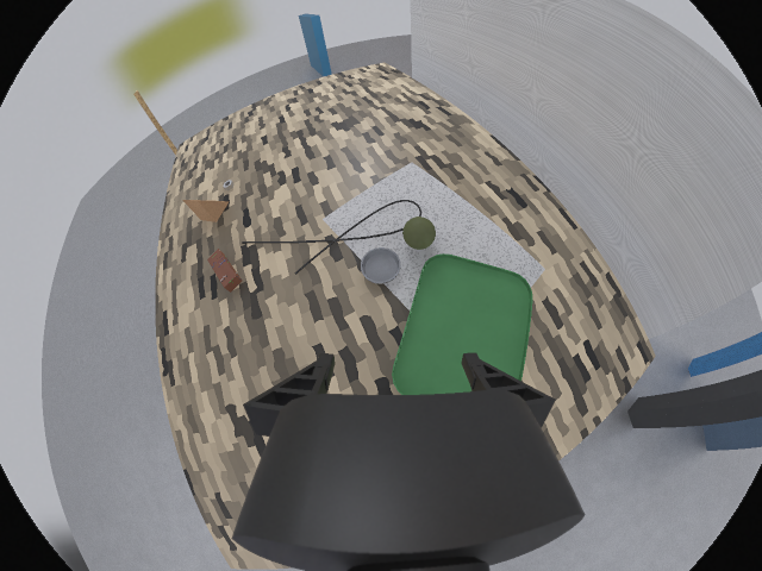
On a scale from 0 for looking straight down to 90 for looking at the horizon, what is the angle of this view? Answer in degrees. Around 24 degrees.
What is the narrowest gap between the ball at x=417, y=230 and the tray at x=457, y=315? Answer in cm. Around 1.8 centimeters.
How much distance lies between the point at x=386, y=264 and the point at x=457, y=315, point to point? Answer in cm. Around 14.7 centimeters.
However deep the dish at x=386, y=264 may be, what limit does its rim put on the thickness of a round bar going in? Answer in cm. Around 6.2 centimeters.
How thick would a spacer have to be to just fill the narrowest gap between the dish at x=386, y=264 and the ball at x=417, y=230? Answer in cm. Around 2.5 centimeters.
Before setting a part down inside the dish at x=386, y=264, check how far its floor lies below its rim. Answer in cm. Around 1.0 centimeters.
